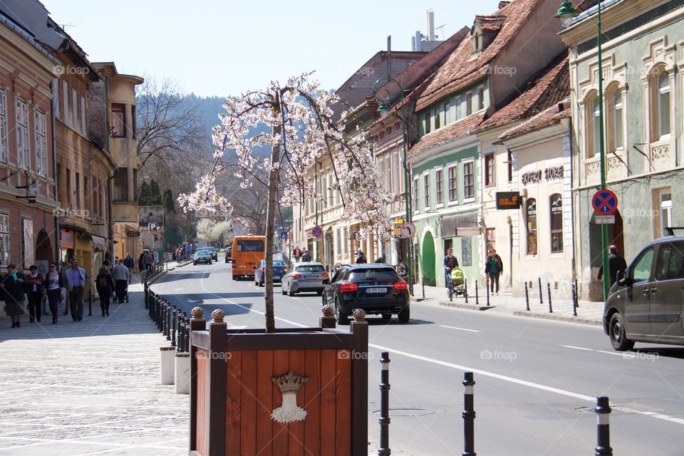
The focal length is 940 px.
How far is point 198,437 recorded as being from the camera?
695cm

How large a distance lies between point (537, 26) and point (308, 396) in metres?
37.1

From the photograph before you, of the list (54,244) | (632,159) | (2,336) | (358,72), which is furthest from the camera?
(358,72)

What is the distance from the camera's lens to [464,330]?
68.9 ft

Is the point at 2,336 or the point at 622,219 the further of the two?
the point at 622,219

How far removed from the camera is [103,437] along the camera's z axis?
8414 mm

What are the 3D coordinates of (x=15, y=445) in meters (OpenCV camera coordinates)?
(-2.80, 1.87, 8.11)

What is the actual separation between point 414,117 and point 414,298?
16795mm

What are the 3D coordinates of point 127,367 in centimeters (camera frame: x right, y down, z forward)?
(-329, 213, 1448)

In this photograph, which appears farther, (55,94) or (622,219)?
(55,94)

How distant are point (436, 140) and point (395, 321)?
77.1 feet

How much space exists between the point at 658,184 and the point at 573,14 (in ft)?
29.3

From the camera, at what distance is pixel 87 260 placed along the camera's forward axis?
43125 mm

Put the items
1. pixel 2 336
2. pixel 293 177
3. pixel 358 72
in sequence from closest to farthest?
1. pixel 293 177
2. pixel 2 336
3. pixel 358 72

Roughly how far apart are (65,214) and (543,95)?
773 inches

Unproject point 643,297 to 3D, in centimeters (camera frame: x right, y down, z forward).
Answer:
(485, 112, 1520)

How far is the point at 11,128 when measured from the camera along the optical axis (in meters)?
29.2

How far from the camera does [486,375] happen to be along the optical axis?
42.7ft

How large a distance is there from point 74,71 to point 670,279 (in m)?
32.9

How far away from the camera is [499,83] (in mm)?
41219

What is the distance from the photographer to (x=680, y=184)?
82.5 feet

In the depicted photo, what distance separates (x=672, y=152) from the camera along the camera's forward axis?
2561cm

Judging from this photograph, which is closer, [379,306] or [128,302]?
[379,306]
